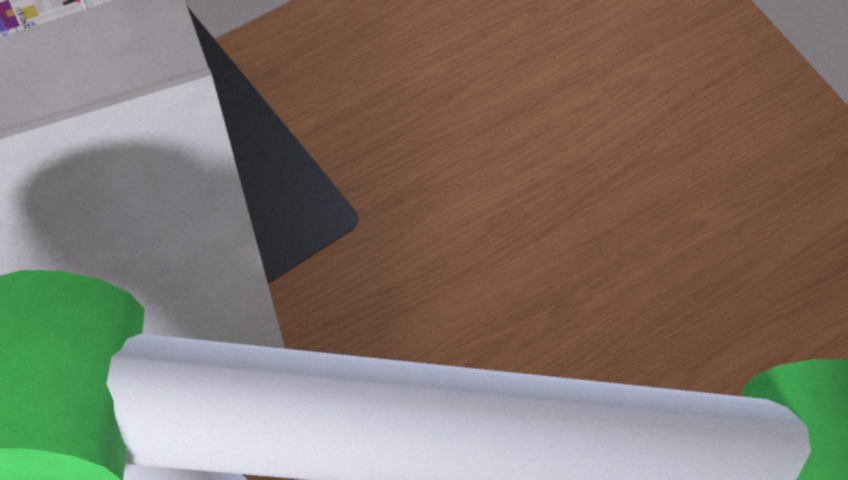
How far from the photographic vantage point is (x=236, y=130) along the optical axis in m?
1.719

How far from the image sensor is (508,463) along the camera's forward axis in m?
0.948

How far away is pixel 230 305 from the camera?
1248 millimetres

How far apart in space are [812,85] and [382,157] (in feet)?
1.669

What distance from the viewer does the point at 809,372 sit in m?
1.020

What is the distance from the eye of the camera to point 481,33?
177.8cm

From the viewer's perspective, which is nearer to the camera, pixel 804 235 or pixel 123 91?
pixel 123 91

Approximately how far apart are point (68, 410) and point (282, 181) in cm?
84.0

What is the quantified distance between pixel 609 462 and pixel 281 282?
726 millimetres

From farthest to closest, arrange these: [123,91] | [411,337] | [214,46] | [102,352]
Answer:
[214,46]
[411,337]
[123,91]
[102,352]

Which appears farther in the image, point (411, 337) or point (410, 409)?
point (411, 337)

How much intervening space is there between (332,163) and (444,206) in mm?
141

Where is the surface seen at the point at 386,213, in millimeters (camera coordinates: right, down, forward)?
(-42, -30, 1663)

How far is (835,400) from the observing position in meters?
1.008

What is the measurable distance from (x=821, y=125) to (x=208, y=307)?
0.810m

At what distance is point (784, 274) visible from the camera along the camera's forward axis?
1.613 metres

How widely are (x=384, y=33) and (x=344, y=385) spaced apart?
920 mm

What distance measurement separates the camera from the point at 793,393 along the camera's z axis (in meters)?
1.019

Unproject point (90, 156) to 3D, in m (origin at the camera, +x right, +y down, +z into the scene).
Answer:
(-0.225, -0.056, 1.002)

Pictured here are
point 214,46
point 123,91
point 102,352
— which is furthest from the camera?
point 214,46

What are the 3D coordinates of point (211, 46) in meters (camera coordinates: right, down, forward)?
(-0.255, -0.232, 1.778)

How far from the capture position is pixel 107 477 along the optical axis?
0.883 m

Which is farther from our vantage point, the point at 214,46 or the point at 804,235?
the point at 214,46
